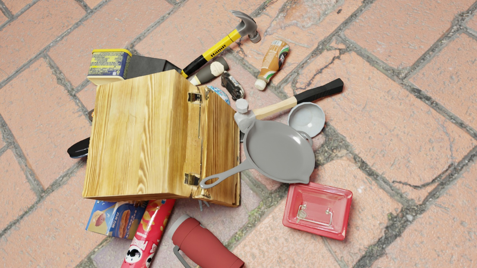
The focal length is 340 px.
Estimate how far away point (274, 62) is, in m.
1.021
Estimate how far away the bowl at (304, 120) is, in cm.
96.0
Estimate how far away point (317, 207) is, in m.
0.816
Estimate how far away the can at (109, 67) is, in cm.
115.5
